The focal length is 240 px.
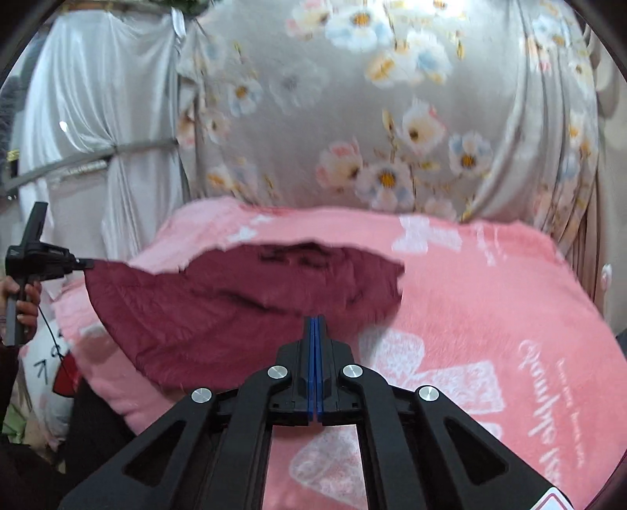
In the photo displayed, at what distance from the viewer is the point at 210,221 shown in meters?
0.898

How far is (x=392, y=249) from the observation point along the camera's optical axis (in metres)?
0.653

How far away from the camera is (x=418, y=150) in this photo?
712mm

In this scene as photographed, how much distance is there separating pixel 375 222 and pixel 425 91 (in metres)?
0.504

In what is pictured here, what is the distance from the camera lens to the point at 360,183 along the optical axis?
0.850 metres

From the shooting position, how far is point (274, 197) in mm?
1002

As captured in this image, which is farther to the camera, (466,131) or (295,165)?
(295,165)

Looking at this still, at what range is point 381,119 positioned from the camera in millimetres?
685

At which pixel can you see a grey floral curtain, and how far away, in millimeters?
(372,118), 690 millimeters

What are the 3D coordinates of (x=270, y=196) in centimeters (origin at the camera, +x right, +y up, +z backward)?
(-19.3, 28.6, -100.7)

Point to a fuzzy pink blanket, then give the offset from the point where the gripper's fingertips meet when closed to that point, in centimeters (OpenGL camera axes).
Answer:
(490, 298), offset (35.4, -3.7, -26.7)

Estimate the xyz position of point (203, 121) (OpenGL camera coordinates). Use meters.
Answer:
(-0.505, 0.633, -0.867)

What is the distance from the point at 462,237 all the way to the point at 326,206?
0.536 meters

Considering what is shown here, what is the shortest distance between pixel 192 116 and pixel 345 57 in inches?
26.98

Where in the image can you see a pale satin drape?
[98, 98]

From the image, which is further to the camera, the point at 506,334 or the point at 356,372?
the point at 506,334

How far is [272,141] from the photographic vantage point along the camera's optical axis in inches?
33.09

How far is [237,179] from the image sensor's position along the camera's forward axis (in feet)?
3.295

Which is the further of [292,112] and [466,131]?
[292,112]

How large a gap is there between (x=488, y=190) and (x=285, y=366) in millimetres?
896

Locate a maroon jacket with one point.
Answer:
[219, 314]
